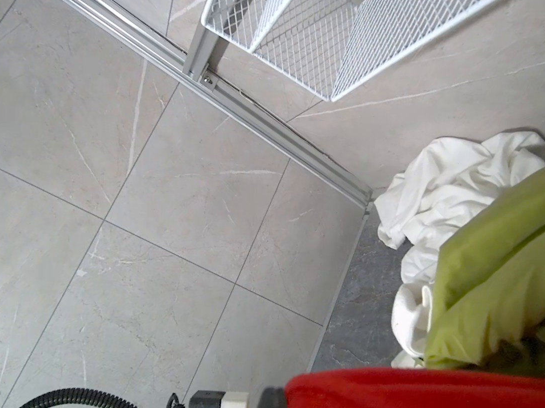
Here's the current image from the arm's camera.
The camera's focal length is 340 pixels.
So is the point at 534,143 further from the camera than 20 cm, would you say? yes
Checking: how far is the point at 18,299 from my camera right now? approximately 52.1 cm
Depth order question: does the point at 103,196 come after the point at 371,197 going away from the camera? no
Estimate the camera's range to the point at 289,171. approximately 70.3 cm
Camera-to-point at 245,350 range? approximately 64.5 cm
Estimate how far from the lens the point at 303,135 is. approximately 68.0 cm
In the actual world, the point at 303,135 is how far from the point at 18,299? approximately 54.4 cm
